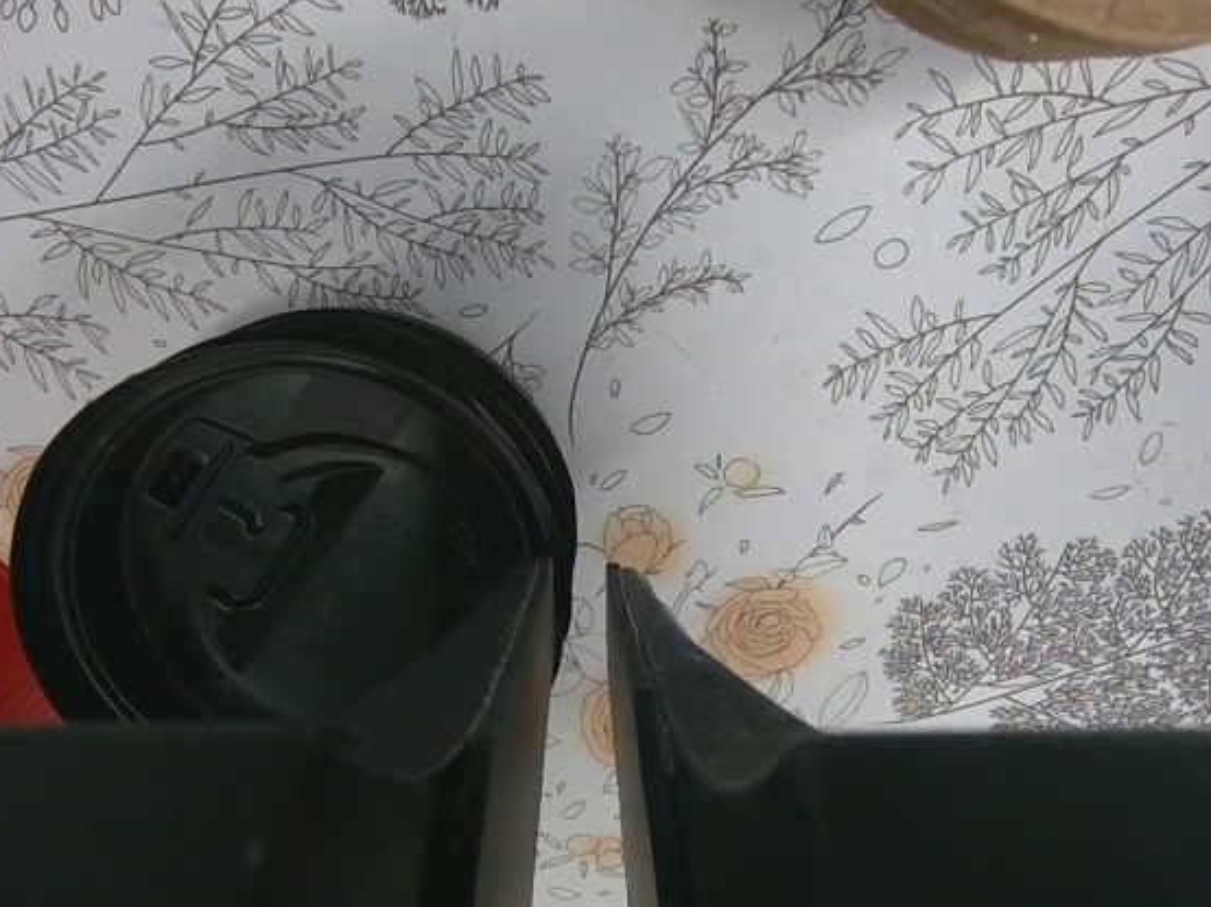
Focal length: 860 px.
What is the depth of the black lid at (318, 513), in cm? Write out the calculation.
Physical size ≈ 10.6 cm
Opposite edges: (18, 612), (550, 437)
Size in the image = sqrt((550 - 18)^2 + (612 - 437)^2) = 560 px
Distance = focal length * physical size / size in the image = 860 * 10.6 / 560 = 16.3 cm
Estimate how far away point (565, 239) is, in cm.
17.0
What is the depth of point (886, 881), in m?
0.030
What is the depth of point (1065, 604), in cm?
20.0
